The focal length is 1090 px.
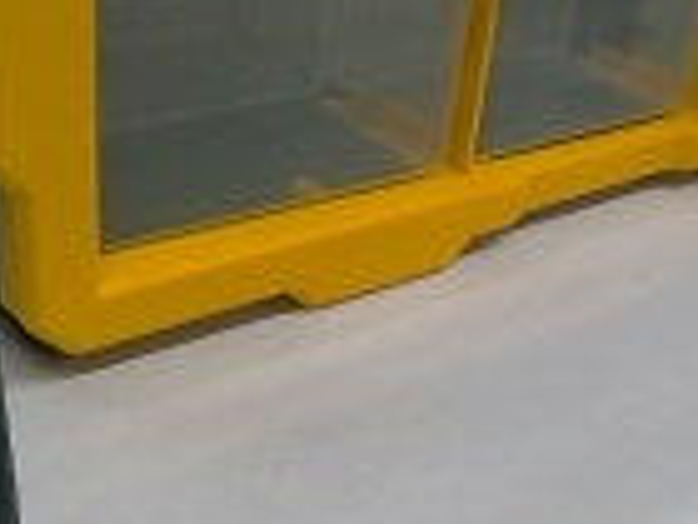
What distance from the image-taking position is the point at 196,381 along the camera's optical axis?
0.265 meters

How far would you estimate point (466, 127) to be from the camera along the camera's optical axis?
31.5 centimetres

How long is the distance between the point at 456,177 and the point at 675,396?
0.092 metres

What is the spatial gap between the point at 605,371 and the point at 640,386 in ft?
0.033

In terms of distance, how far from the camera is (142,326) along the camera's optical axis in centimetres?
26.2

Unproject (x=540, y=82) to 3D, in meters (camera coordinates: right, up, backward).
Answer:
(0.060, 0.056, -0.334)

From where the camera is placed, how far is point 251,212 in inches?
11.23

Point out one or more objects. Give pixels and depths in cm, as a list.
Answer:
- cabinet (261, 42): 26.5 cm

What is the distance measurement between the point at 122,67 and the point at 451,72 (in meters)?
0.100

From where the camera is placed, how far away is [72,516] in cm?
22.3

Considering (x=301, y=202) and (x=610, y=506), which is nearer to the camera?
(x=610, y=506)

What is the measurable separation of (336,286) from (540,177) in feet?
0.270

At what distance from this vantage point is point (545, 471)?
0.807 feet

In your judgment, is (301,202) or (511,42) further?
(511,42)

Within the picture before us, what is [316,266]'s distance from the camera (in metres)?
0.288

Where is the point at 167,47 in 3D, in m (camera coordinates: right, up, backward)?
(-0.041, 0.049, -0.250)

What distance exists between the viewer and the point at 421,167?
0.315 meters
